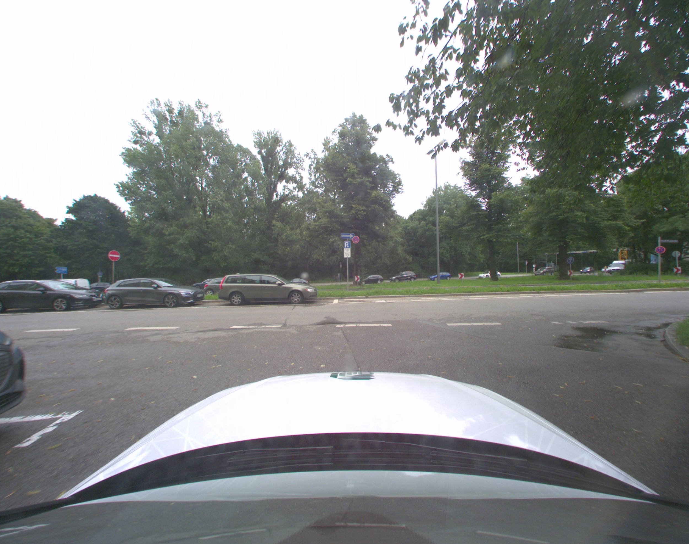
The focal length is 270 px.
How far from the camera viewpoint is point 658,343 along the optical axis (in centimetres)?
529

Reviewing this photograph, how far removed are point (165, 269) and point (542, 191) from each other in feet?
168

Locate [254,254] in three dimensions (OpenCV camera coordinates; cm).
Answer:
(-1646, -308, 4887)

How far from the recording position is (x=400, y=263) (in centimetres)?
5381

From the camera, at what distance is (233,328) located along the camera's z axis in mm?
7613

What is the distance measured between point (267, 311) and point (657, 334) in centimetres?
1142

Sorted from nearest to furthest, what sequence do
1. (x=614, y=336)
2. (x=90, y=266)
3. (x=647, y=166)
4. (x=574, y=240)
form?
(x=647, y=166), (x=614, y=336), (x=574, y=240), (x=90, y=266)

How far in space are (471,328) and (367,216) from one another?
1886cm

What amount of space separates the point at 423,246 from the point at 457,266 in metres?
8.79

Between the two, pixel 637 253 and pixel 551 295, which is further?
pixel 637 253

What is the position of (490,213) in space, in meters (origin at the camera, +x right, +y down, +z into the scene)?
(16.40, -6.52, 29.63)

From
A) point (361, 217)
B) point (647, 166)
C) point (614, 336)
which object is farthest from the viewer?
point (361, 217)

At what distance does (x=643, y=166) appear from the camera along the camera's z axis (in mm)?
3069

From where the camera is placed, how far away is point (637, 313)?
8683mm

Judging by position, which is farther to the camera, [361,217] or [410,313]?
[361,217]

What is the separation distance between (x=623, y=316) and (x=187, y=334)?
12.9 metres

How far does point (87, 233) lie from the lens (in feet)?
135

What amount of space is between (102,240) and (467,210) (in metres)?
53.2

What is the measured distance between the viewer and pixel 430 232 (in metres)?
52.0

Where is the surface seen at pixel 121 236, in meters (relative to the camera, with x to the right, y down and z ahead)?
(-36.81, -5.85, 44.54)

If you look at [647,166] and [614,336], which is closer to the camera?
[647,166]

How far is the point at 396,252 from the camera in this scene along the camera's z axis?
165 feet

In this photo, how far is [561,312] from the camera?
9.08m
